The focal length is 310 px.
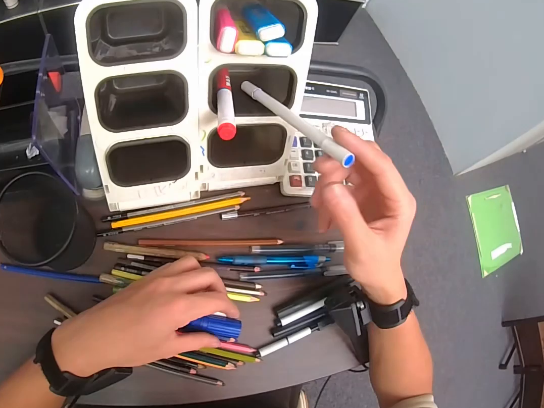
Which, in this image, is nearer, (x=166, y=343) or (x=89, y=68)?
(x=89, y=68)

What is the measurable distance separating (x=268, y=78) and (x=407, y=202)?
208mm

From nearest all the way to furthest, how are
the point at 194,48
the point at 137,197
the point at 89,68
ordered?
1. the point at 89,68
2. the point at 194,48
3. the point at 137,197

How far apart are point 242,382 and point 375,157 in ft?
0.95

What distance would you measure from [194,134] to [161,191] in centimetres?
7.6

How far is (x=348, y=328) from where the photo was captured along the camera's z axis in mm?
327

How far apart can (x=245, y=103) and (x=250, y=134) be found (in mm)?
77

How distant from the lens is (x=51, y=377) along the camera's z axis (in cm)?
18.8

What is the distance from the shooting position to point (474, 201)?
1.58 m

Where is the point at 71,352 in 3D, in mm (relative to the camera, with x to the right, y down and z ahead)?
(-157, 130, 198)

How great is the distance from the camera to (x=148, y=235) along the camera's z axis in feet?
1.08

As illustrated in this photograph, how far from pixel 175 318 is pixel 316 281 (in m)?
0.19

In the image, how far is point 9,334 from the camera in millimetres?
228

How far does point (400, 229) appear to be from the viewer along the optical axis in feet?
0.83

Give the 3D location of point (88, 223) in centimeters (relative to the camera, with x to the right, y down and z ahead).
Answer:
(-20.5, 2.6, 30.9)

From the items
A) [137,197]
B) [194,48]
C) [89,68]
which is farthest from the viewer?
[137,197]

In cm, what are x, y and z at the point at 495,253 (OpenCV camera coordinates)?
(142.7, 34.4, 157.4)

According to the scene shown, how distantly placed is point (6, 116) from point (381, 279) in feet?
1.58

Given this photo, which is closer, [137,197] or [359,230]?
[359,230]

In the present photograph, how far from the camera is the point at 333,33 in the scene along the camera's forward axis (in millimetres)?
1375

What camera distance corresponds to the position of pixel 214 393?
1.039 ft

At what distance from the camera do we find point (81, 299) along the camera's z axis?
0.936 ft
